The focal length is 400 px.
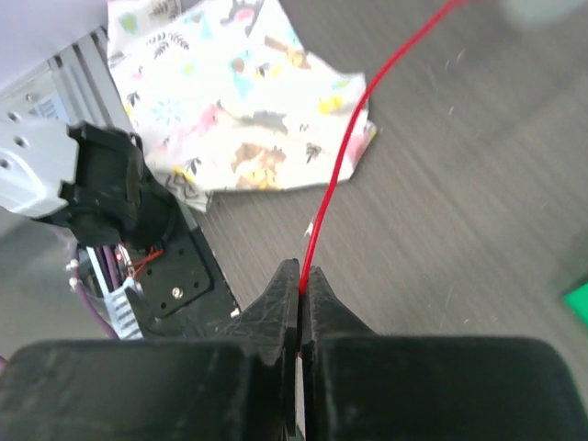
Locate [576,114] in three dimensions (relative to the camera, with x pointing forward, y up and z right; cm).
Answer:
(36.6, 10.1, 27.0)

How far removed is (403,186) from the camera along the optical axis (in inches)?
15.27

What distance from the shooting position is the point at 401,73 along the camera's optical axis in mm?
425

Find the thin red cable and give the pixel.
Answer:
(334, 175)

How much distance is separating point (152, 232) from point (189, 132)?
0.401 ft

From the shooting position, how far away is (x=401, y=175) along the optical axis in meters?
0.392

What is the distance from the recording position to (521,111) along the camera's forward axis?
0.380 m

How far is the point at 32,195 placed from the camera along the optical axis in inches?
10.88

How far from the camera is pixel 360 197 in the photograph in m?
0.396

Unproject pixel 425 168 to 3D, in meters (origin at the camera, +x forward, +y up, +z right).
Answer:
(0.388, 0.051, 0.130)

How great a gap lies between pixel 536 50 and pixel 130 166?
40.8cm

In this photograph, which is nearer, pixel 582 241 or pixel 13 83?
pixel 582 241

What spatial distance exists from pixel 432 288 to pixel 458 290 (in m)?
0.023

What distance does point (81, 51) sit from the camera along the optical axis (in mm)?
555

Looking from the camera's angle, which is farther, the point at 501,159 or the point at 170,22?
the point at 170,22

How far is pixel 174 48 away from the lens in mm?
511

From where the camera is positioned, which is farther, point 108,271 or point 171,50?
point 171,50

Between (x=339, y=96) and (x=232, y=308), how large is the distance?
23.8 centimetres
